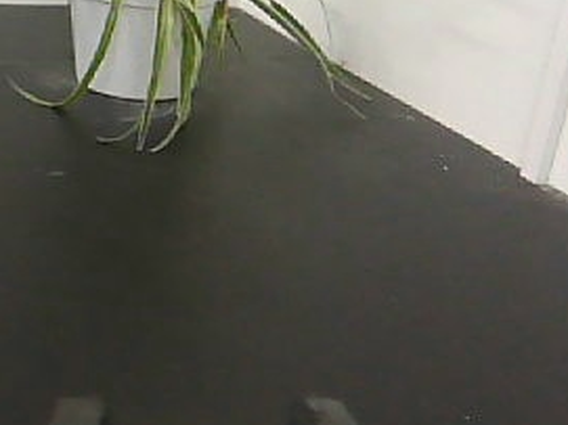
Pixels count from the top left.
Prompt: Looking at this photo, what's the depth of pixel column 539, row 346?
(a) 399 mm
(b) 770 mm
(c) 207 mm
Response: (b)

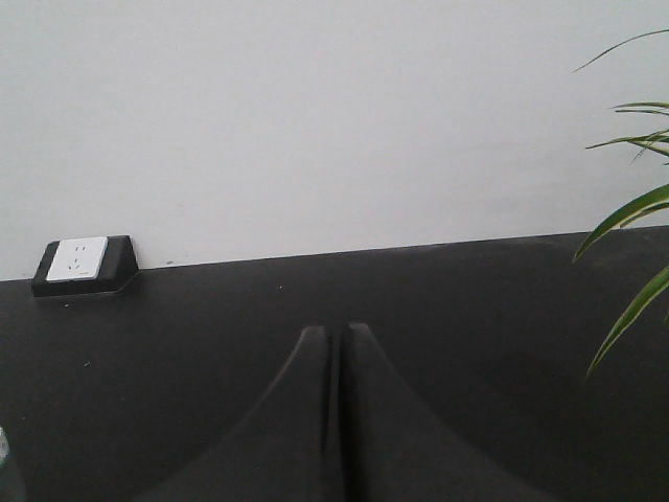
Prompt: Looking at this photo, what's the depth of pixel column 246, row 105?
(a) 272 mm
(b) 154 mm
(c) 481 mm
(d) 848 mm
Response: (d)

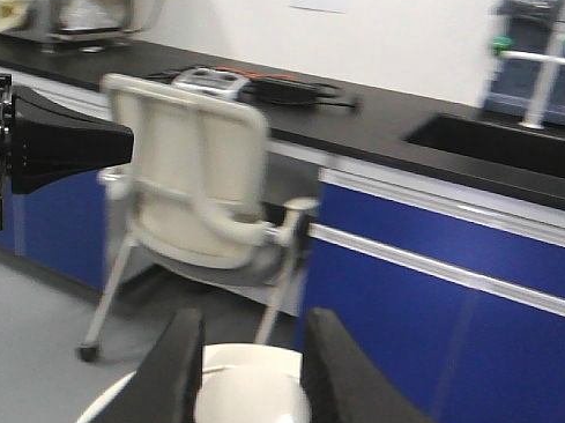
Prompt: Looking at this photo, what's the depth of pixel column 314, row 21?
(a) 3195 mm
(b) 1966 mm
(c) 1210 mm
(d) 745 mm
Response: (b)

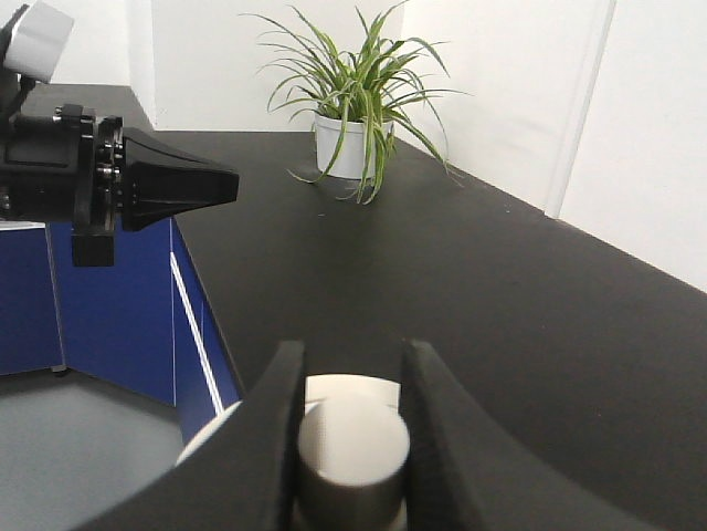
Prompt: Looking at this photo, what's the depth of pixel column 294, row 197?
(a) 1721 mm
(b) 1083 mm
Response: (b)

